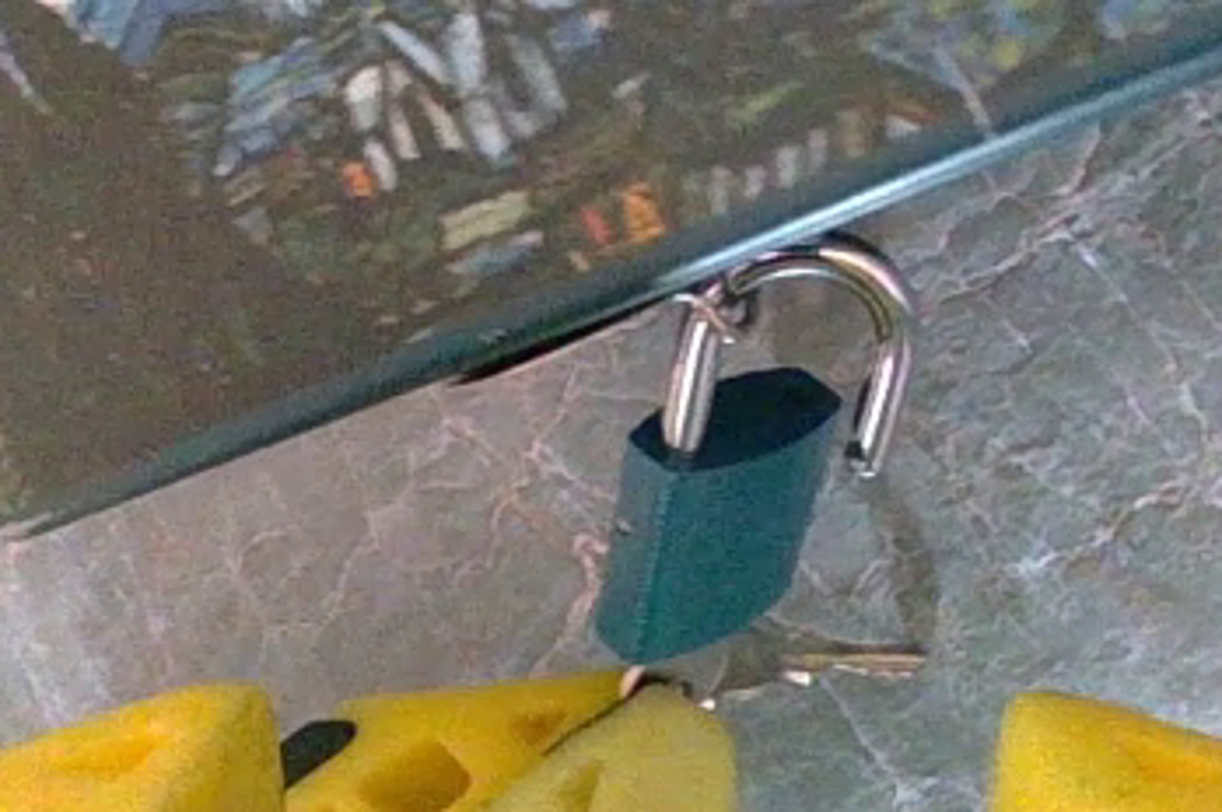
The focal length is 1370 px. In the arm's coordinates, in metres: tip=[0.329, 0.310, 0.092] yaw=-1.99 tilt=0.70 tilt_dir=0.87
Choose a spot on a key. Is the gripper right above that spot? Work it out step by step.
Key: at (852, 649)
Where the gripper would land: (1064, 424)
Gap right in the picture ≈ -0.023 m
Gap up in the picture ≈ -0.037 m
Picture right, in the arm's axes = (cos(yaw), sin(yaw)) = (cos(-1.99), sin(-1.99)) = (-0.407, -0.913)
Picture up, in the arm's axes = (-sin(yaw), cos(yaw)) = (0.913, -0.407)
Move = gap right · picture right + gap up · picture up = -0.023 · (-0.407, -0.913) + (-0.037) · (0.913, -0.407) = (-0.024, 0.036) m
Goal = tip + move = (0.329, 0.310) + (-0.024, 0.036) = (0.305, 0.346) m
Distance to move = √((-0.024)² + 0.036²) = 0.043 m
Lined up (within 0.02 m)? 0.043 ≥ 0.02, so no
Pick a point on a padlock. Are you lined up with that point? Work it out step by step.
Padlock: at (719, 505)
Where the gripper would land: (1064, 424)
Gap right in the picture ≈ -0.016 m
Gap up in the picture ≈ 0.002 m
Picture right, in the arm's axes = (cos(yaw), sin(yaw)) = (cos(-1.99), sin(-1.99)) = (-0.407, -0.913)
Picture up, in the arm's axes = (-sin(yaw), cos(yaw)) = (0.913, -0.407)
Move = gap right · picture right + gap up · picture up = -0.016 · (-0.407, -0.913) + 0.002 · (0.913, -0.407) = (0.008, 0.014) m
Goal = tip + move = (0.329, 0.310) + (0.008, 0.014) = (0.337, 0.324) m
Distance to move = √(0.008² + 0.014²) = 0.016 m
Lined up (within 0.02 m)? 0.016 < 0.02, so yes
